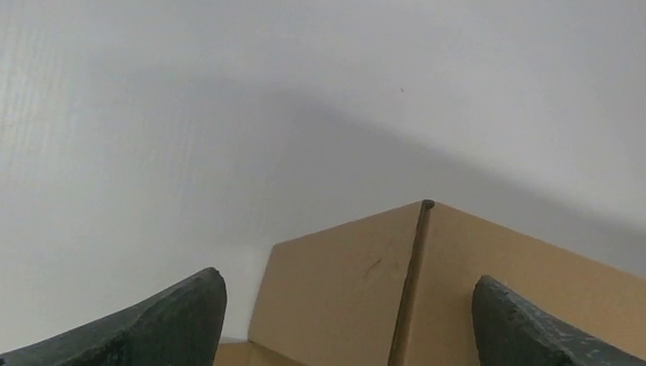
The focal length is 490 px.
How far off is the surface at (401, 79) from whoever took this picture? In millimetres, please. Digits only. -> 365
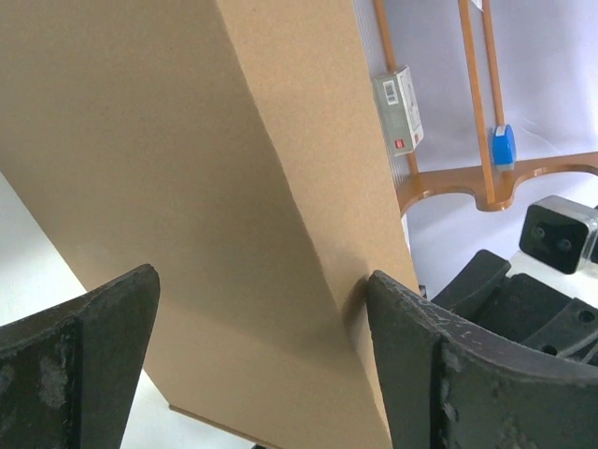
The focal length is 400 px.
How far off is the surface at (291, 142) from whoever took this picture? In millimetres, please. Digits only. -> 110
